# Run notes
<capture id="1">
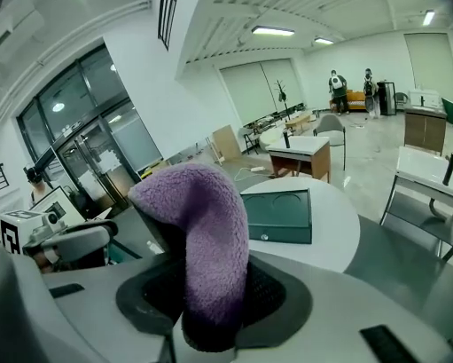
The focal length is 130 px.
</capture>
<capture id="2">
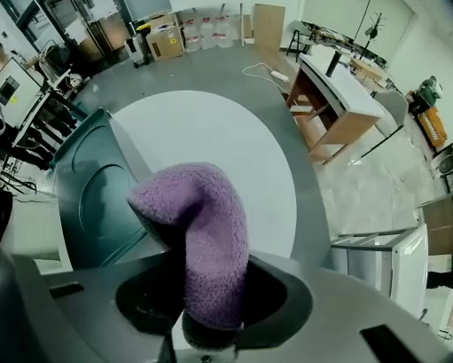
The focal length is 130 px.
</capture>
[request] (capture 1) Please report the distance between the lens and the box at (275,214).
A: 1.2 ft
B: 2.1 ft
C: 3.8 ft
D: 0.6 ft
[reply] A: 1.2 ft
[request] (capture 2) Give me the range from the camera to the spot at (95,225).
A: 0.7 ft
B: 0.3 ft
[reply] B: 0.3 ft
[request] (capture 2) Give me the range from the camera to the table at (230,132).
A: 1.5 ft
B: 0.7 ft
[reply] B: 0.7 ft
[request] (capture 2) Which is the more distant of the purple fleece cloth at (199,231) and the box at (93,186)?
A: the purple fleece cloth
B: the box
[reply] B: the box
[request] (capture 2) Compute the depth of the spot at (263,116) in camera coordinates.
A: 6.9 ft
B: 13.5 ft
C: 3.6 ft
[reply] C: 3.6 ft
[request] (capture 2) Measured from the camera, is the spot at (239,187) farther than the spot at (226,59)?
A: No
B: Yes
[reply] A: No
